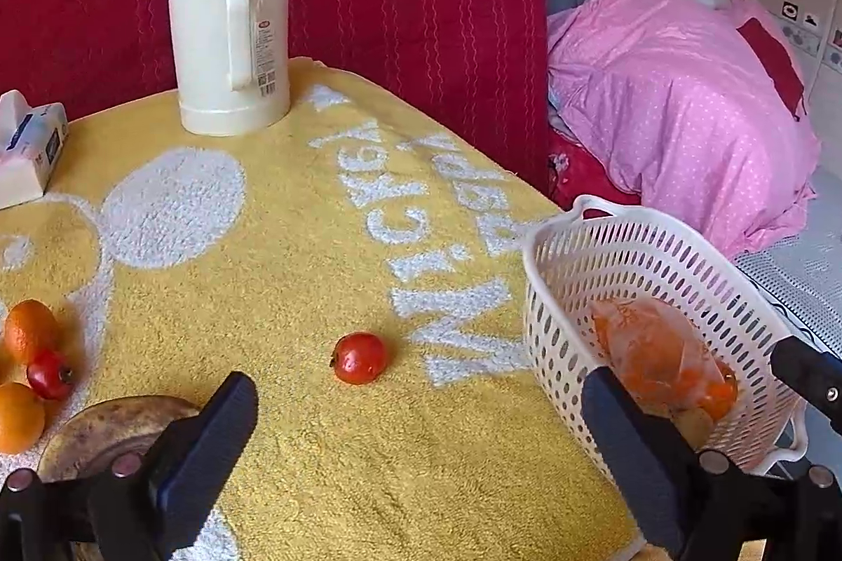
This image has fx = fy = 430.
[request] In the camera's view, should the gripper head right or left to get from the red tomato at pixel 358,357 to the browned banana?
[reply] left
[request] Where would the browned banana land, top or bottom, once the image is given a quarter-turn counterclockwise?
[reply] bottom
